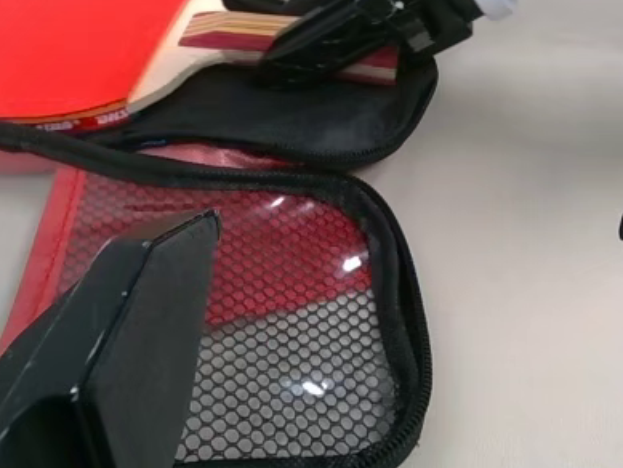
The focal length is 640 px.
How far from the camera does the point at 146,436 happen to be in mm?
73

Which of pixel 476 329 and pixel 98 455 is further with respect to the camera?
pixel 476 329

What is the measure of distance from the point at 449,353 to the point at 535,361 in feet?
0.090

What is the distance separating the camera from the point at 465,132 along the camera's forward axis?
10.72 inches

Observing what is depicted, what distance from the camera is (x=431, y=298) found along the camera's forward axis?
8.48 inches

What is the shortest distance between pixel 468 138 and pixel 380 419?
142 mm

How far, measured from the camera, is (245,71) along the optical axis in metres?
0.281

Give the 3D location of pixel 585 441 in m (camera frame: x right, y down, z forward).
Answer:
(0.079, 0.060, 0.179)

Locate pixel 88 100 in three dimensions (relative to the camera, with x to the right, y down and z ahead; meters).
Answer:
(-0.087, -0.053, 0.249)

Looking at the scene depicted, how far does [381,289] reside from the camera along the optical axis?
0.201 m

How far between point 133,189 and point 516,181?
0.488 feet

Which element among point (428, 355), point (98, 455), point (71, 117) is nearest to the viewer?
point (98, 455)

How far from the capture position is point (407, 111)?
26.1cm

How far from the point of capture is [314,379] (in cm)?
18.3

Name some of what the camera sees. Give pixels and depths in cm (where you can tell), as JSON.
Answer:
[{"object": "open case", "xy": [290, 117], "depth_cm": 26.0}, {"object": "paddle", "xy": [36, 24]}]

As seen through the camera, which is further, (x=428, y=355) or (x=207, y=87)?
(x=207, y=87)

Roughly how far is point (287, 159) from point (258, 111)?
0.120 feet

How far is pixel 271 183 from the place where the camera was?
0.230m
